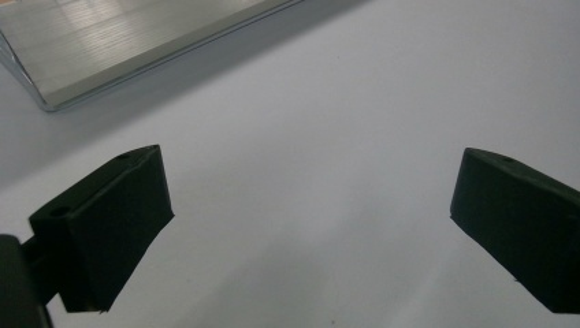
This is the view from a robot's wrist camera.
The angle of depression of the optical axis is 53°.
